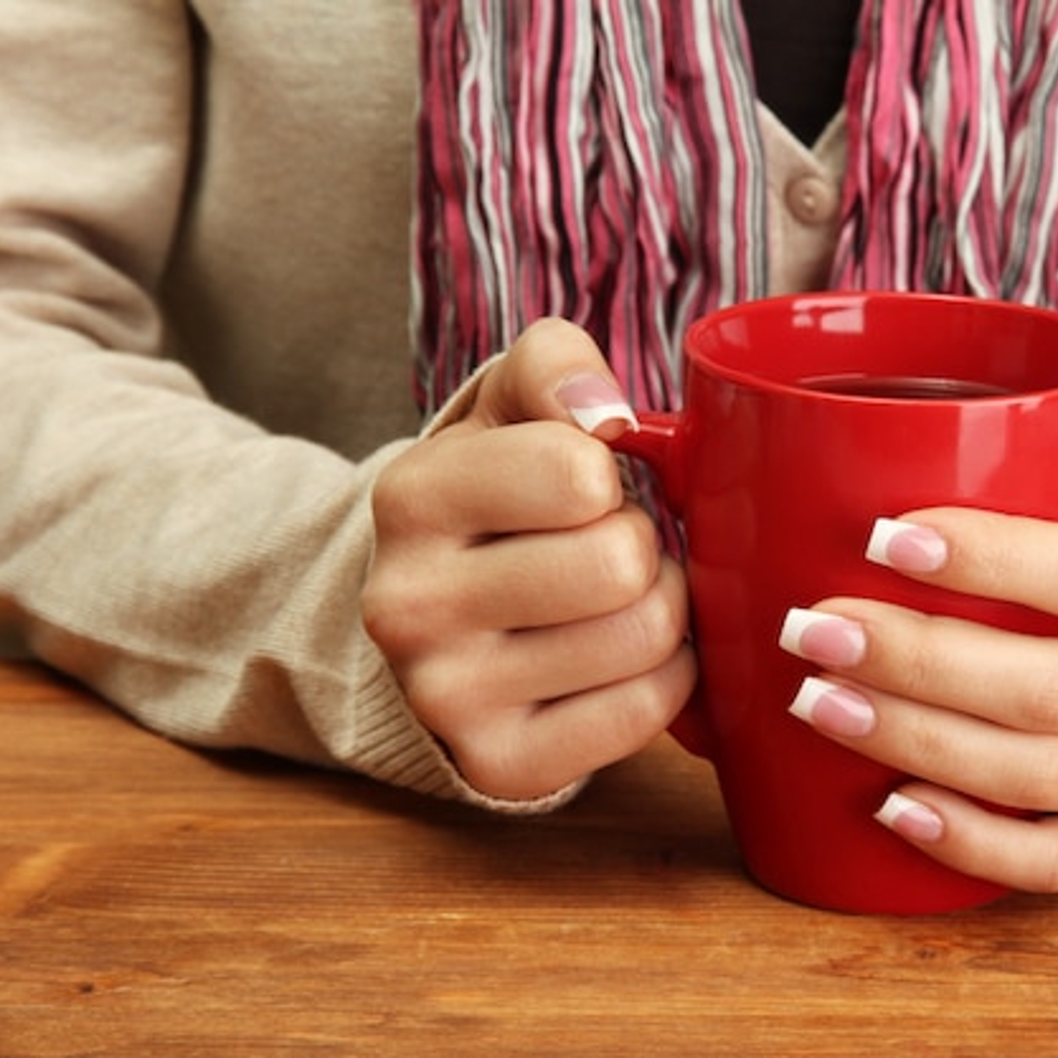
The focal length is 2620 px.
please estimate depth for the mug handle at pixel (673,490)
Close to 51.1 centimetres.

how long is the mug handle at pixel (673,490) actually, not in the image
Looks like 6.8 centimetres.

